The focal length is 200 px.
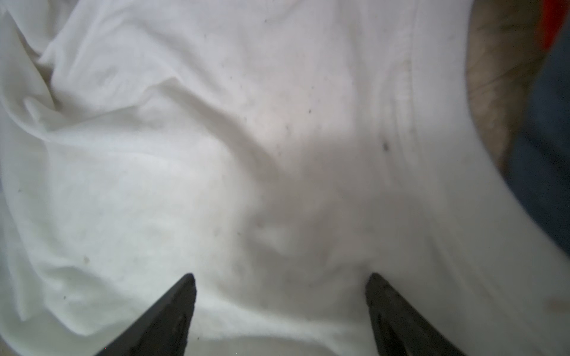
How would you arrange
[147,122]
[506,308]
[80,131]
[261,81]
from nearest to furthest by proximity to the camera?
[506,308]
[261,81]
[147,122]
[80,131]

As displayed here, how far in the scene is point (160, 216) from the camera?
0.459 ft

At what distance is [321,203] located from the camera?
0.354ft

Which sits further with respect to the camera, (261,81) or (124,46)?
(124,46)

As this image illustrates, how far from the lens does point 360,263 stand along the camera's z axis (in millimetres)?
101

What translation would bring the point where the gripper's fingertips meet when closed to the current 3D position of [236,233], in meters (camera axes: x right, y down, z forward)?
(-0.027, -0.017, 0.029)

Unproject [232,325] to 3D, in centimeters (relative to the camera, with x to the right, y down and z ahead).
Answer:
(-3.0, 8.5, 12.1)

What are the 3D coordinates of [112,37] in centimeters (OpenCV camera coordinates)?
(-14.6, -11.2, 17.3)

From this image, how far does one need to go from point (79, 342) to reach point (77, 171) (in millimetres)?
132

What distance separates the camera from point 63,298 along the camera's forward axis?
171 mm

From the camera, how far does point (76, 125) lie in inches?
7.08

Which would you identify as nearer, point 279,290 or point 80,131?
point 279,290

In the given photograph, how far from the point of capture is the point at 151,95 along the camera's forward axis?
151mm

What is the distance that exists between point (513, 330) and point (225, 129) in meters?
0.16

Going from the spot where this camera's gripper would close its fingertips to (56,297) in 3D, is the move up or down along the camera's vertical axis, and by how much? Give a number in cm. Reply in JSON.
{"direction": "down", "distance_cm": 4.9}

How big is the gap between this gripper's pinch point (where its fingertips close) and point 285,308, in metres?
0.03

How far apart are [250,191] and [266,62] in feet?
0.24

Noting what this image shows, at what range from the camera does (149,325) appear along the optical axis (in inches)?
2.56

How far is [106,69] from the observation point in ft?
0.57

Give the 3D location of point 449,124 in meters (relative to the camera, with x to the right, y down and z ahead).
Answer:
(0.076, -0.022, 0.091)

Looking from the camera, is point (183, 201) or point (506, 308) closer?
point (506, 308)

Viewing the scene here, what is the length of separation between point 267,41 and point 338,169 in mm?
85

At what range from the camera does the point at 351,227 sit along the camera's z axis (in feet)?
0.34

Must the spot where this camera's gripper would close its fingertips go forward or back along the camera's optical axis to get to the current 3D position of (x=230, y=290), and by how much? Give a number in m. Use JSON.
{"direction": "forward", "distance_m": 0.029}

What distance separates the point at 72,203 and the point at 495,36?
29.9 cm

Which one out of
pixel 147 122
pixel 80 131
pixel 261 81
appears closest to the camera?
pixel 261 81

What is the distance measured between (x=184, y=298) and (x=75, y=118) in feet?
0.66
